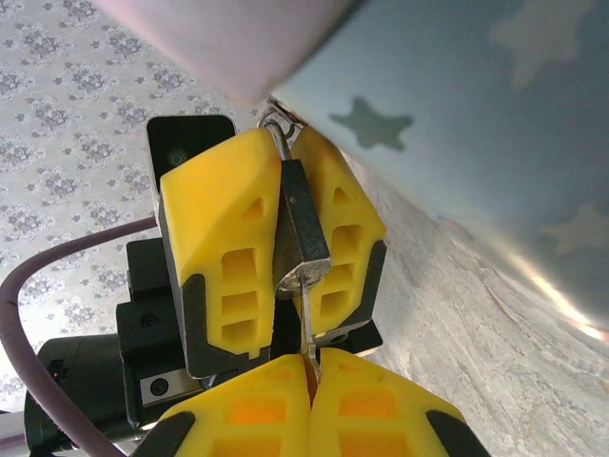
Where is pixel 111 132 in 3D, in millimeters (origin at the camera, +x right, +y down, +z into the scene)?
(-338, -167, 643)

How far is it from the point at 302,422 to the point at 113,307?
0.72 meters

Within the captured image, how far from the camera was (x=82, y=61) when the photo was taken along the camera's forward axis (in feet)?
2.04

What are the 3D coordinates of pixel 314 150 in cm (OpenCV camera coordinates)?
(0.2, -2.0, 9.7)

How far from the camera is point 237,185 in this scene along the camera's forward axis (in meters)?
0.09

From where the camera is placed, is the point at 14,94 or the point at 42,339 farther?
the point at 42,339

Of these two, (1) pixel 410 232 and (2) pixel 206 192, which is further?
(1) pixel 410 232

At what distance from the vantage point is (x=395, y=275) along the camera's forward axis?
306 millimetres

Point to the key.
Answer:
[305, 319]

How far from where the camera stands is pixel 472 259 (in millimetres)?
203

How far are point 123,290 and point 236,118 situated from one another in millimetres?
380

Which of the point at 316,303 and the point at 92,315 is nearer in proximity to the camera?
the point at 316,303

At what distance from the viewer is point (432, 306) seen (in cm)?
25.0

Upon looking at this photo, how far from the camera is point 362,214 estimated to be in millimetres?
104

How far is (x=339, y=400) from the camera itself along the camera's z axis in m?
0.07

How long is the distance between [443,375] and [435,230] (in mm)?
95

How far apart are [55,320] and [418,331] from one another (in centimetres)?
66.9

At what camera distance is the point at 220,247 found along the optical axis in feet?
0.29
